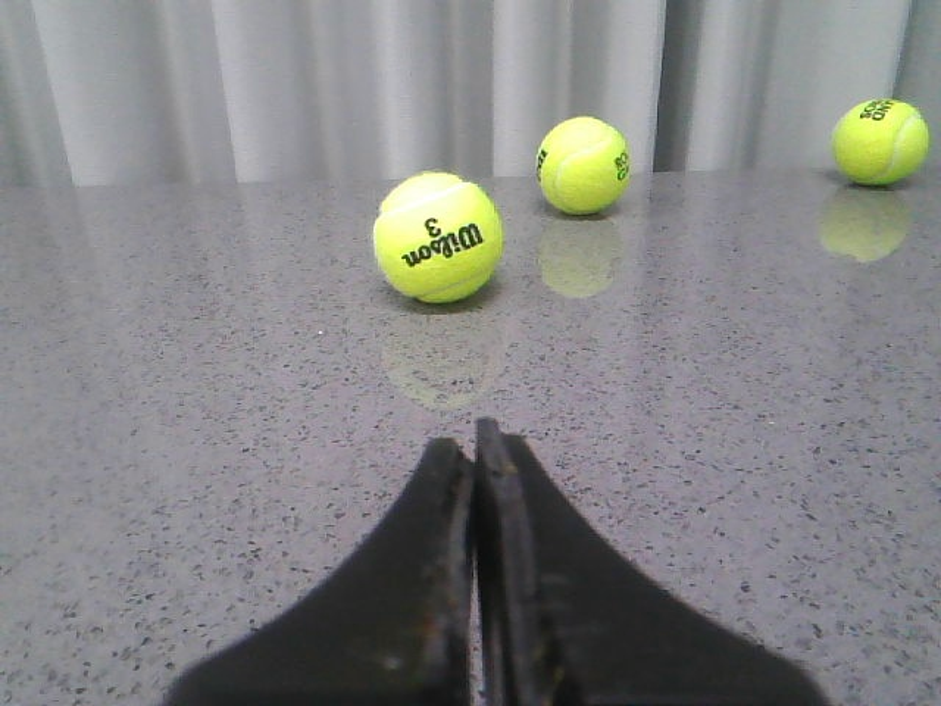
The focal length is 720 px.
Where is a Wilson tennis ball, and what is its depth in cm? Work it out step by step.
Location: (582, 161)
Endpoints: (582, 116), (582, 214)
Size in pixels = 214 - 116 = 98 px
True size ≈ 6.9 cm
Distance = focal length · true size / size in pixels = 720 · 6.9 / 98 = 50.7 cm
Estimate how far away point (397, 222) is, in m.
0.37
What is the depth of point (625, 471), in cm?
25.4
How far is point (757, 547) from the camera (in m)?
0.22
